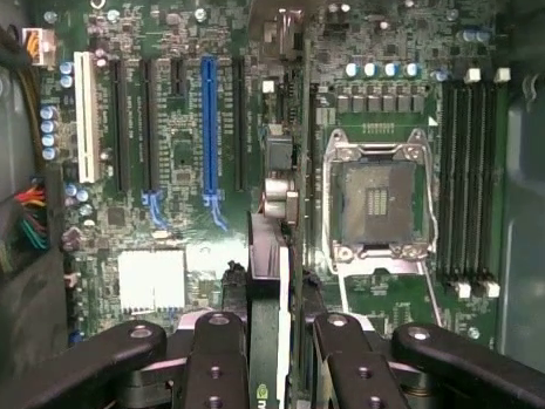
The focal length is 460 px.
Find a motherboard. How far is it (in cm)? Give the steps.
Position in the image: (174, 115)
Opposite edges: (43, 141), (502, 151)
Size in the image = √((502 - 43)² + (151 - 141)²) = 459 px
True size ≈ 31.6 cm
Depth = focal length × true size / size in the image = 460 × 31.6 / 459 = 31.7 cm
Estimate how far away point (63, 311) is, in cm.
30.2
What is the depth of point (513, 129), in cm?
31.5
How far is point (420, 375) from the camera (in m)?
0.094
